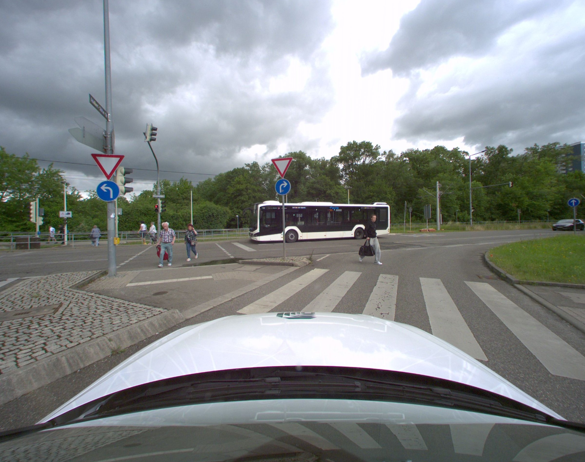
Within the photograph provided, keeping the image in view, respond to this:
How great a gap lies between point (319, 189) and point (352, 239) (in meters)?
28.4

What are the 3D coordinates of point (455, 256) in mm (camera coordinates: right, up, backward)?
(6717, -1039, -9746)

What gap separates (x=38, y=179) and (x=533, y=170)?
103989 millimetres

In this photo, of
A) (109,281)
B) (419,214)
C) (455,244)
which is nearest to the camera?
(109,281)

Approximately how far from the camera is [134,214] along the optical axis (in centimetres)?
3002

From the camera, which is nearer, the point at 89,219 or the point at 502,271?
the point at 502,271

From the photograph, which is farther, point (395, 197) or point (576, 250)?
point (395, 197)

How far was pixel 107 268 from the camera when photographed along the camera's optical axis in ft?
27.6

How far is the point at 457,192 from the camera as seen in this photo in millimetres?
54713

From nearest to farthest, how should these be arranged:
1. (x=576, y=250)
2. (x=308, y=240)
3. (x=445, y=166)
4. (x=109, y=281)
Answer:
(x=109, y=281) → (x=576, y=250) → (x=308, y=240) → (x=445, y=166)

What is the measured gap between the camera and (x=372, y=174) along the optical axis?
73541 millimetres

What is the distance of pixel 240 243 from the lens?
16792 millimetres

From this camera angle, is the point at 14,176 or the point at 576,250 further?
the point at 14,176

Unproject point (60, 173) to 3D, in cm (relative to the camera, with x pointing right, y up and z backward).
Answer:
(-3301, 811, -3331)

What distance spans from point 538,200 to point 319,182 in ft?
192

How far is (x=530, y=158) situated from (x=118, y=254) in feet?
322

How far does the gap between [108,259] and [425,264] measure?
1304 cm

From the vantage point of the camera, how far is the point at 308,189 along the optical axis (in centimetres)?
4663

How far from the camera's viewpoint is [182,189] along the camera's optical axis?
5632 cm

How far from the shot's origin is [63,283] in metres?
5.62

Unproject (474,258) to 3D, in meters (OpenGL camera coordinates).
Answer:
(7.16, -1.06, -9.33)

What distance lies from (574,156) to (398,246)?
102m

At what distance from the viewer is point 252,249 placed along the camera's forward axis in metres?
13.2
